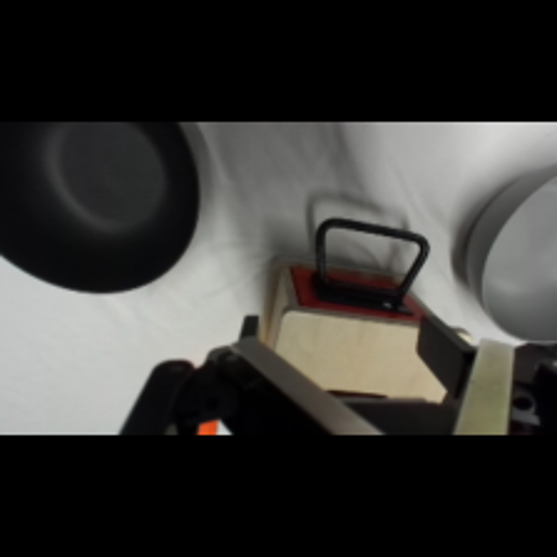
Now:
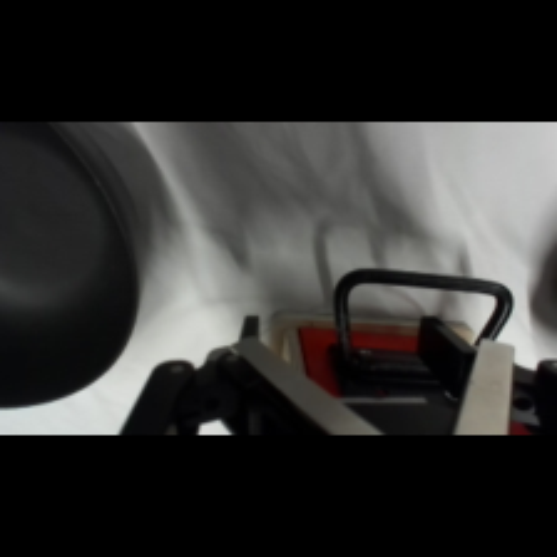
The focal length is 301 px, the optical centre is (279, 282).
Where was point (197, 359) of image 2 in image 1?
[217, 288]
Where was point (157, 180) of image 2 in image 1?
[206, 155]
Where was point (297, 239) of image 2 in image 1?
[294, 203]
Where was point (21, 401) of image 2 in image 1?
[110, 289]
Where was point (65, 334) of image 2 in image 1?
[134, 255]
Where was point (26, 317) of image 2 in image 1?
[105, 244]
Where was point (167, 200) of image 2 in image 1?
[210, 169]
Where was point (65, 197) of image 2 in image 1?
[143, 162]
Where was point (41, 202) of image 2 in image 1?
[126, 165]
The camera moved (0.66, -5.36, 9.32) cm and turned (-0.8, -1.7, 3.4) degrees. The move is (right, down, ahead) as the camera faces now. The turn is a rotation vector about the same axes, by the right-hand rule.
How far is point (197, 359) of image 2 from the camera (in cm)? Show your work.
In image 1: (217, 288)
Lens distortion: small
Without the rotation = (217, 288) rotated by (0.8, 1.7, -3.4) degrees = (227, 287)
Disparity in y = 287 - 359 = -72 px
Pixels from centre = 287 - 282 = 5 px
Depth = (focal length * move down - pixels from centre * move ahead) / disparity = (301 * (-5.36) - 5 * 9.32) / (-72) = (-1613.36 - 46.6) / (-72) = -1659.96 / (-72) = 23.1 cm
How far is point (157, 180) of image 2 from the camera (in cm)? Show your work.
In image 1: (206, 155)
Lens distortion: small
Without the rotation = (206, 155) rotated by (0.8, 1.7, -3.4) degrees = (207, 155)
Disparity in x = 207 - 157 = 50 px
Pixels from centre = 207 - 279 = -72 px
Depth = (focal length * move right - pixels from centre * move ahead) / disparity = (301 * 0.66 - (-72) * 9.32) / 50 = (198.66 - (-671.04)) / 50 = 869.7 / 50 = 17.4 cm
